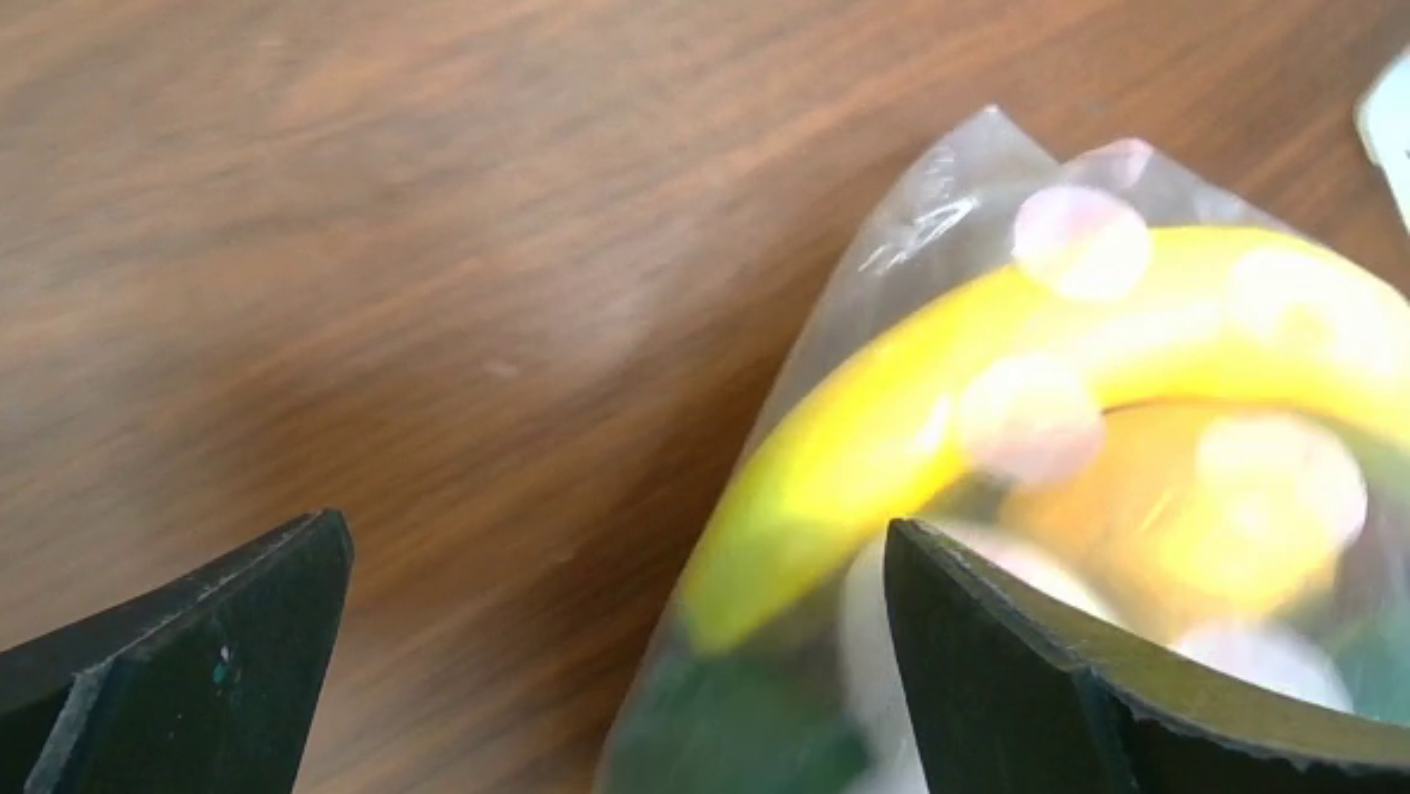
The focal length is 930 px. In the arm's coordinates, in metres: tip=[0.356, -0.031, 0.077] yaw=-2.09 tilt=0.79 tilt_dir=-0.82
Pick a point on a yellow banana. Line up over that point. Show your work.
Yellow banana: pixel (1254, 317)
Spot straight below the gripper: (541, 469)
Gap right in the image ≈ 0.110 m
Gap up in the image ≈ 0.037 m
Image right, in the arm's axes = (cos(yaw), sin(yaw)) = (cos(-2.09), sin(-2.09)) = (-0.496, -0.868)
Image up, in the arm's axes = (-sin(yaw), cos(yaw)) = (0.868, -0.496)
Move = gap right × image right + gap up × image up = 0.110 × (-0.496, -0.868) + 0.037 × (0.868, -0.496) = (-0.022, -0.114) m
Target = tip + move = (0.356, -0.031) + (-0.022, -0.114) = (0.334, -0.145) m
Distance to move = √((-0.022)² + (-0.114)²) = 0.116 m
Lined up to begin with (within 0.02 m)? 0.116 ≥ 0.02, so no
